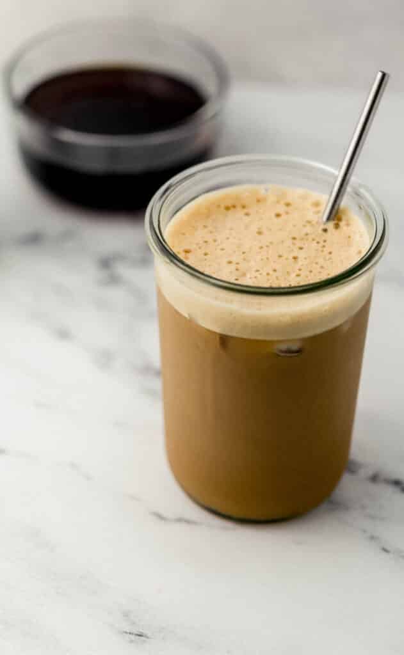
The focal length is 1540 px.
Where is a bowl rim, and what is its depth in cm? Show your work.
Location: (120, 138)
Endpoints: (4, 83), (229, 81)
Apparent span = sqrt((229 - 4)^2 + (83 - 81)^2) = 225 px
True span: about 11.7 cm
Distance = focal length * true span / apparent span = 1540 * 11.7 / 225 = 80.1 cm
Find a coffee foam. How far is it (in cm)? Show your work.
Location: (258, 263)
Endpoints: (156, 261), (372, 274)
Apparent span = sqrt((372 - 156)^2 + (274 - 261)^2) = 216 px
True span: about 8.0 cm
Distance = focal length * true span / apparent span = 1540 * 8.0 / 216 = 57.0 cm
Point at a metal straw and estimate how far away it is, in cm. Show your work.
Location: (355, 145)
Endpoints: (325, 221), (384, 72)
Apparent span = sqrt((384 - 325)^2 + (221 - 72)^2) = 160 px
True span: about 5.9 cm
Distance = focal length * true span / apparent span = 1540 * 5.9 / 160 = 56.8 cm
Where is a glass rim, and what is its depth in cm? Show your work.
Location: (259, 290)
Endpoints: (146, 215), (385, 237)
Apparent span = sqrt((385 - 146)^2 + (237 - 215)^2) = 240 px
True span: about 8.7 cm
Distance = focal length * true span / apparent span = 1540 * 8.7 / 240 = 55.8 cm
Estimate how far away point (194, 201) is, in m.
0.595
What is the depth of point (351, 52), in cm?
85.1
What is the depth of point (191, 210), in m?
0.590
